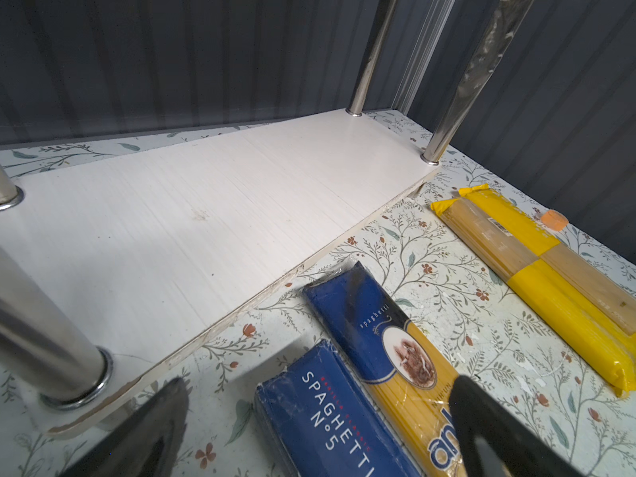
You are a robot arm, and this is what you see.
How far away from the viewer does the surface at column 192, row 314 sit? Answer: 7.0 in
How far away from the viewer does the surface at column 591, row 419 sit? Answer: 10.5 in
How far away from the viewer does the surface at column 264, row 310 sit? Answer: 10.4 in
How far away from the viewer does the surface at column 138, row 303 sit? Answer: 6.8 in
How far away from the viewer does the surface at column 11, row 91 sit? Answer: 12.9 in
